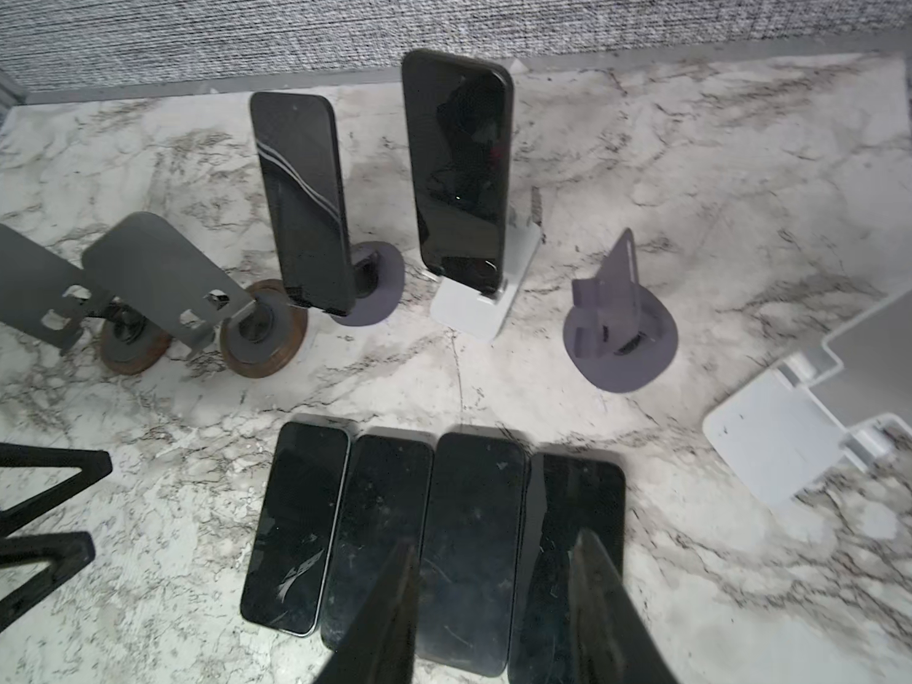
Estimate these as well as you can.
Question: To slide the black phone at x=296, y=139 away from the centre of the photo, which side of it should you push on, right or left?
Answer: right

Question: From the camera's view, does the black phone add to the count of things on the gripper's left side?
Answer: yes

